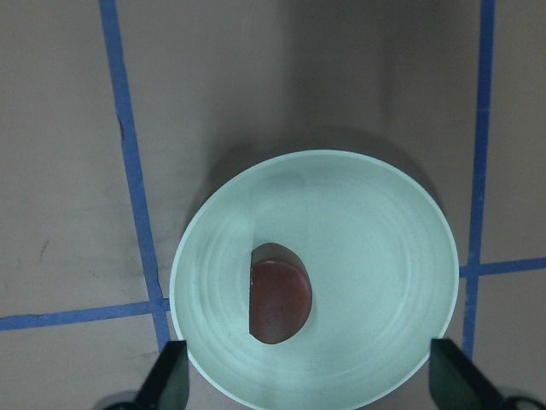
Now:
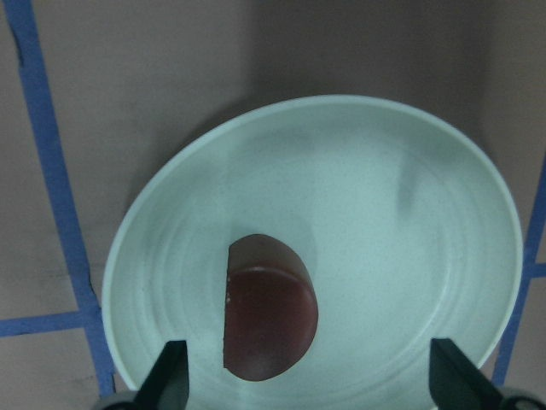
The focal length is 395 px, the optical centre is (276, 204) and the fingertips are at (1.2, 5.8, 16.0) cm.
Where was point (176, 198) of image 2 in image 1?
[216, 219]
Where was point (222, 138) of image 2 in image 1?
[245, 179]
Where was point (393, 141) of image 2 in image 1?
[360, 178]
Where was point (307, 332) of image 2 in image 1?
[305, 309]
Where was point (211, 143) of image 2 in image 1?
[238, 183]
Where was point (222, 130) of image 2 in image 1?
[245, 173]
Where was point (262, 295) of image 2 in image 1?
[273, 280]
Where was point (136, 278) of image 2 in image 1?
[190, 275]
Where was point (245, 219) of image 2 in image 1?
[262, 233]
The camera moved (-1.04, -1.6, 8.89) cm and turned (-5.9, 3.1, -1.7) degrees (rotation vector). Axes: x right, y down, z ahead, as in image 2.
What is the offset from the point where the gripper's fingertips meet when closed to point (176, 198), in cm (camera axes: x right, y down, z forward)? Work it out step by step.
In image 1: (216, 219)
Lens distortion: small
Without the rotation = (216, 219) rotated by (5.9, -3.1, 1.7) degrees = (194, 176)
Parallax in y = 176 - 198 = -22 px
Pixels from centre = 176 - 204 = -28 px
Depth = (focal length * move down - pixels from centre * move ahead) / parallax = (395 * (-1.6) - (-28) * 8.89) / (-22) = (-632 - (-248.92)) / (-22) = -383.08 / (-22) = 17.4 cm
Right of the camera = (x - centre x) * depth / focal length = (176 - 276) * 17.4 / 395 = -4.4 cm
Down from the camera = (y - centre y) * depth / focal length = (198 - 204) * 17.4 / 395 = -0.3 cm
From the fingertips = (right, down, depth) - fingertips = (-4.4, -0.3, 17.4) - (1.2, 5.8, 16.0) = (-5.6, -6.1, 1.4) cm
If I closed now, would that point be between the fingertips? no
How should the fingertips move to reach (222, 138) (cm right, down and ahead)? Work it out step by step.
In image 1: (245, 179)
Lens distortion: small
Without the rotation = (245, 179) rotated by (5.9, -3.1, 1.7) degrees = (224, 136)
Parallax in x = 224 - 222 = 2 px, too small to triangulate
Depth ~ 15.5 cm
Right of the camera = (x - centre x) * depth / focal length = (222 - 276) * 15.5 / 395 = -2.1 cm
Down from the camera = (y - centre y) * depth / focal length = (138 - 204) * 15.5 / 395 = -2.6 cm
From the fingertips = (right, down, depth) - fingertips = (-2.1, -2.6, 15.5) - (1.2, 5.8, 16.0) = (-3.3, -8.4, -0.5) cm
If I closed now, would that point be between the fingertips? no
